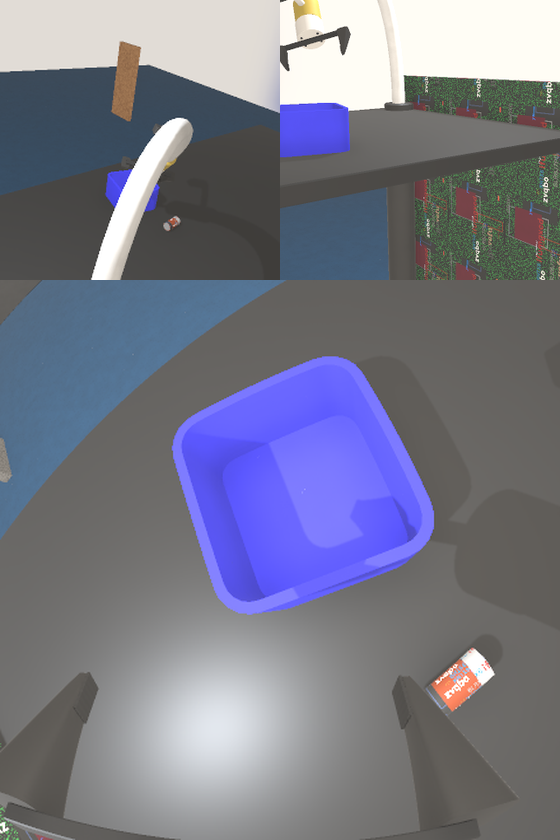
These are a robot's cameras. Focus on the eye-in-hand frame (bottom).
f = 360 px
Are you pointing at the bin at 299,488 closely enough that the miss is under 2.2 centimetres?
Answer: no
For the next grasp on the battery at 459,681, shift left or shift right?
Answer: right
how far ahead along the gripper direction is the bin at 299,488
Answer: 185 millimetres
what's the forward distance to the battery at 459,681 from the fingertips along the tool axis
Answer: 55 millimetres
